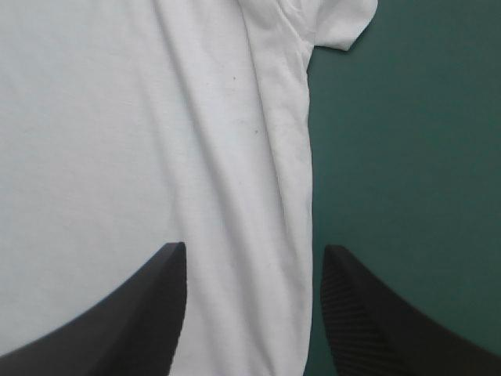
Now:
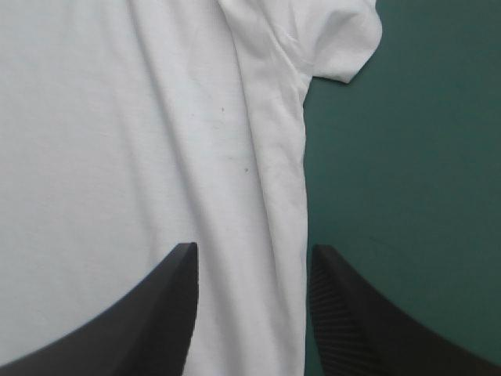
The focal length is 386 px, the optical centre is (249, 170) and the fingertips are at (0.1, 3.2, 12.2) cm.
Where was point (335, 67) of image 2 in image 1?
[335, 36]
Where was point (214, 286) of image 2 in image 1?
[229, 234]
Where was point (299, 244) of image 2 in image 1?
[304, 194]
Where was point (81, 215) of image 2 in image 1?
[110, 177]
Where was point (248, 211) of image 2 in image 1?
[258, 167]
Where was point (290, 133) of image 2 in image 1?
[295, 95]
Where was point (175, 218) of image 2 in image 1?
[194, 176]
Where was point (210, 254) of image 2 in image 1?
[226, 205]
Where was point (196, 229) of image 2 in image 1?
[212, 185]
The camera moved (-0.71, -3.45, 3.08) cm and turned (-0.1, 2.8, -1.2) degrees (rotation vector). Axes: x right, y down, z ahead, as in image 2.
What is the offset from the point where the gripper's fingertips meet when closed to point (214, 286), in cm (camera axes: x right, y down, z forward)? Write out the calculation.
Same point in image 1: (229, 234)
Lens distortion: small
Without the rotation = (229, 234) rotated by (0.1, -2.8, 1.2) degrees = (209, 233)
Shift in y = 233 - 286 = -53 px
Pixels from centre = 233 - 170 = 63 px
Depth = (focal length × move down - pixels from centre × move ahead) / shift = (386 × (-3.45) - 63 × 3.08) / (-53) = (-1331.7 - 194.04) / (-53) = -1525.74 / (-53) = 28.8 cm
Right of the camera = (x - centre x) × depth / focal length = (214 - 249) × 28.8 / 386 = -2.6 cm
Down from the camera = (y - centre y) × depth / focal length = (286 - 170) × 28.8 / 386 = 8.7 cm
From the fingertips = (right, down, depth) - fingertips = (-2.6, 8.7, 28.8) - (0.1, 3.2, 12.2) = (-2.7, 5.5, 16.6) cm
Between the fingers? no
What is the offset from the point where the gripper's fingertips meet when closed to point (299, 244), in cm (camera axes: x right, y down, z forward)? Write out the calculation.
Same point in image 1: (304, 194)
Lens distortion: small
Without the rotation = (304, 194) rotated by (0.1, -2.8, 1.2) degrees = (284, 194)
Shift in y = 194 - 244 = -50 px
Pixels from centre = 194 - 170 = 24 px
Depth = (focal length × move down - pixels from centre × move ahead) / shift = (386 × (-3.45) - 24 × 3.08) / (-50) = (-1331.7 - 73.92) / (-50) = -1405.62 / (-50) = 28.1 cm
Right of the camera = (x - centre x) × depth / focal length = (299 - 249) × 28.1 / 386 = 3.6 cm
Down from the camera = (y - centre y) × depth / focal length = (244 - 170) × 28.1 / 386 = 5.4 cm
From the fingertips = (right, down, depth) - fingertips = (3.6, 5.4, 28.1) - (0.1, 3.2, 12.2) = (3.5, 2.2, 15.9) cm
Between the fingers? no
